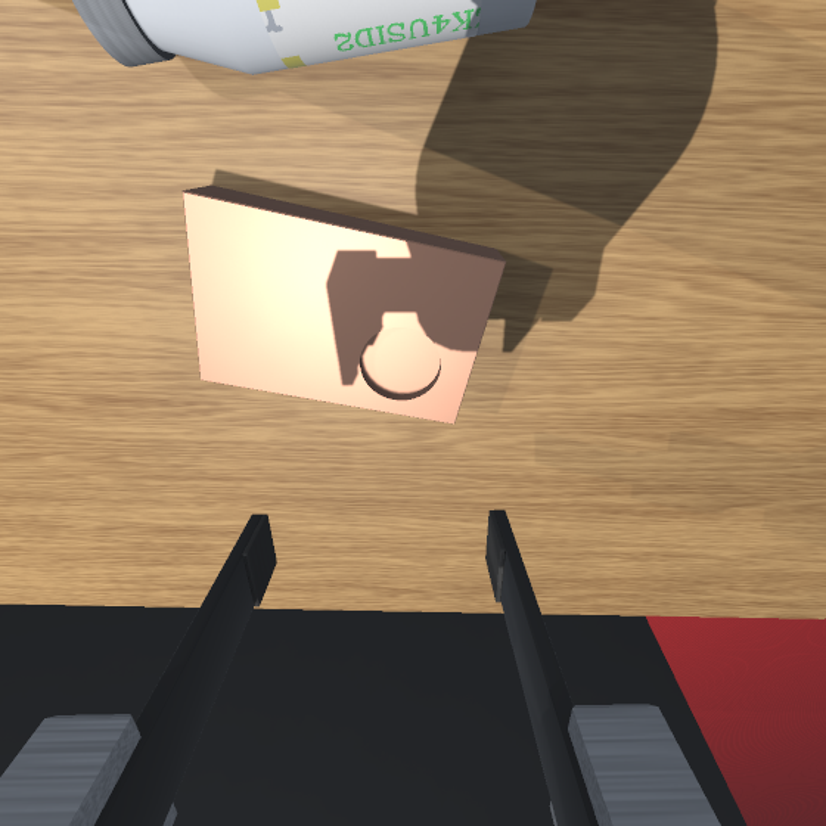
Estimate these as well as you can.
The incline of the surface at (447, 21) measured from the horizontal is 64 deg.
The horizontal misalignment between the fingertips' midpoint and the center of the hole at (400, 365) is 17 mm.
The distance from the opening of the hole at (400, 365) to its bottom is 6 mm.
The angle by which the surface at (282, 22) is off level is 43 deg.
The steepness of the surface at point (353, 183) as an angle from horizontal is 0 deg.
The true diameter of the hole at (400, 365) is 36 mm.
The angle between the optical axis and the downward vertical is 33 deg.
